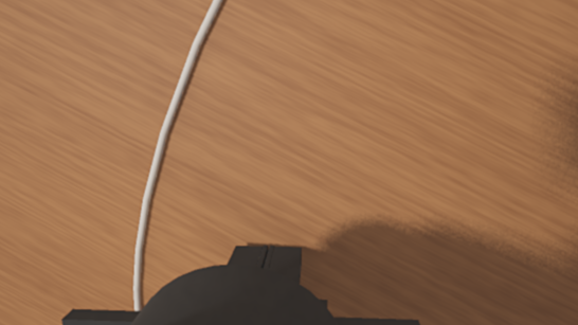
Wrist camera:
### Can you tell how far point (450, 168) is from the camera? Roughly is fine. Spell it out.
fifteen centimetres

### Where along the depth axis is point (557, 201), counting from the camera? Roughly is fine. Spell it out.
fourteen centimetres

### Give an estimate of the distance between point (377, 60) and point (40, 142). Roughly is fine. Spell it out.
seventeen centimetres

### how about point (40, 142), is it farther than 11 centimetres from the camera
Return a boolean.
true

